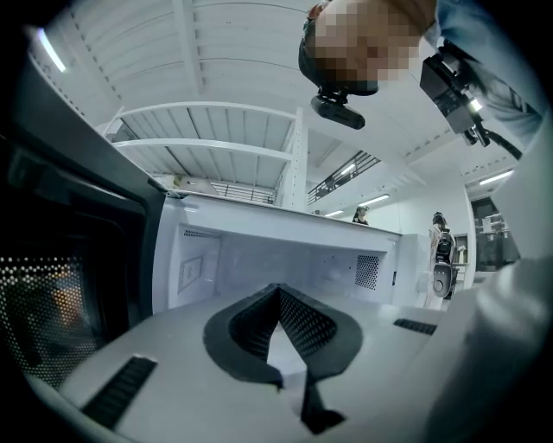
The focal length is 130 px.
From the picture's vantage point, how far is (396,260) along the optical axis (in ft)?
0.541

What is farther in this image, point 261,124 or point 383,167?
point 383,167

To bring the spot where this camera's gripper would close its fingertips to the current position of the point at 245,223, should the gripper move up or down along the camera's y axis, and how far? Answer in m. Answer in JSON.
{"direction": "up", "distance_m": 0.052}

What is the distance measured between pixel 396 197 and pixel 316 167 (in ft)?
10.255

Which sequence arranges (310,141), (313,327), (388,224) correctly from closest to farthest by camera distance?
(313,327) → (388,224) → (310,141)

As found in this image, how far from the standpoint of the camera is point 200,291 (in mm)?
260

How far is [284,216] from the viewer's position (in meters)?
0.129

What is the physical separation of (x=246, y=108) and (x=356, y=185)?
3827 mm

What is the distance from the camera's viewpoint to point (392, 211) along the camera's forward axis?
3.154 m

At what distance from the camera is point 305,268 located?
1.312ft

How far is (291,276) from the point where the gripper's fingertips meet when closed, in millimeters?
307

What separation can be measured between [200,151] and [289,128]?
0.738 meters

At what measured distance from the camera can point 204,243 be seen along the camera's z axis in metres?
0.240

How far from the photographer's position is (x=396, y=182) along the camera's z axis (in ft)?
9.287

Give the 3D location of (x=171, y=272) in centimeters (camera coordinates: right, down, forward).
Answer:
(-10.0, 4.9, 10.1)

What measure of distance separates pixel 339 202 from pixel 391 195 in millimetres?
1916

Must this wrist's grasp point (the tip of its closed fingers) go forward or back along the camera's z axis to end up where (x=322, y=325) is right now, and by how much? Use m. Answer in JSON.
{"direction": "back", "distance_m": 0.051}

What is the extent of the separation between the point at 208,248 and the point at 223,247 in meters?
0.062

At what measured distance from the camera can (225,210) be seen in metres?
0.117

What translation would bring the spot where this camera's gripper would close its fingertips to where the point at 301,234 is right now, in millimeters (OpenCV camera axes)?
(17, -41, 21)

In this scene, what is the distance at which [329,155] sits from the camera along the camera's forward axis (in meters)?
4.086

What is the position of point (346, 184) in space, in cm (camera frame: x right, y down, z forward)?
(214.0, -115.3, 365.8)

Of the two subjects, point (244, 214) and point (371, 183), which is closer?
point (244, 214)

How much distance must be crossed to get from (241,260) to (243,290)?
3.64 inches

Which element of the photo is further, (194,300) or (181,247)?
(194,300)

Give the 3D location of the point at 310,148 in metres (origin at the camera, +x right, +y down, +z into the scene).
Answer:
(1.192, -2.563, 4.110)

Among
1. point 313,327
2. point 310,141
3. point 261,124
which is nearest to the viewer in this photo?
point 313,327
